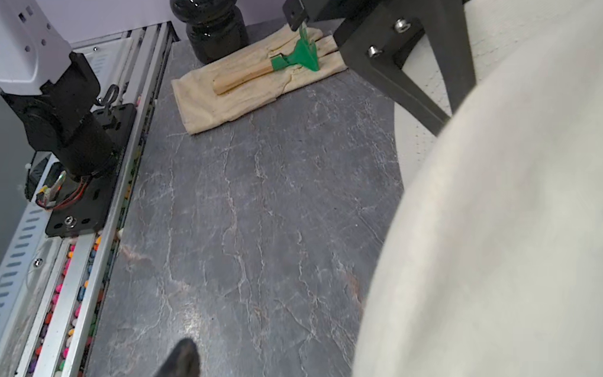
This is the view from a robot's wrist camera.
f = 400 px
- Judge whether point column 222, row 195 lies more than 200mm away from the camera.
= yes
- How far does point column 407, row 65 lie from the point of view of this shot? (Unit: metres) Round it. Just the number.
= 0.19
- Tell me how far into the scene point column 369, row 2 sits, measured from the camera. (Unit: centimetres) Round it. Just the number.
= 18
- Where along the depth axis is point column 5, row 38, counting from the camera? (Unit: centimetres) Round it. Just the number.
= 32
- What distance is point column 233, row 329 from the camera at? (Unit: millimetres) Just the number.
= 368
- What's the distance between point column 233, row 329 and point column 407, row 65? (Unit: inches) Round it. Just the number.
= 11
